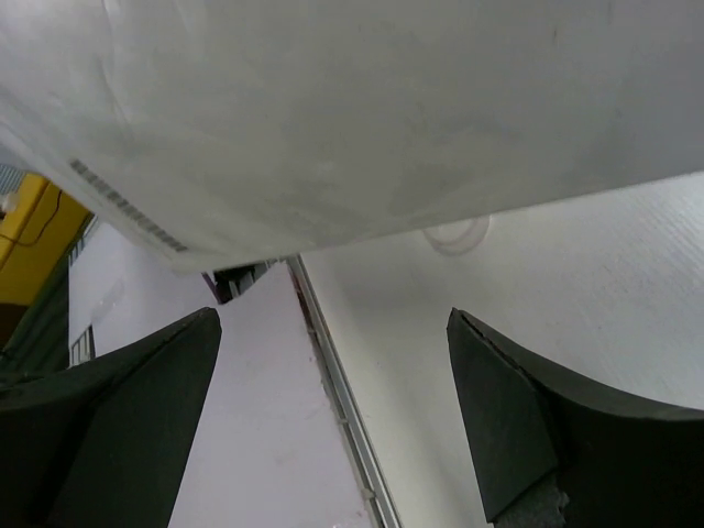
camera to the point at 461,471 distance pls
About 12 inches

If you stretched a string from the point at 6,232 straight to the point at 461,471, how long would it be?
About 134 inches

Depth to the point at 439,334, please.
About 13 inches

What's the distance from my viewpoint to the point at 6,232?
About 109 inches

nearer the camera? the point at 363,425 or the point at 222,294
The point at 363,425

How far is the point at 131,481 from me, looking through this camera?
About 4 inches

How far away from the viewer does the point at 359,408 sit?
About 15 inches

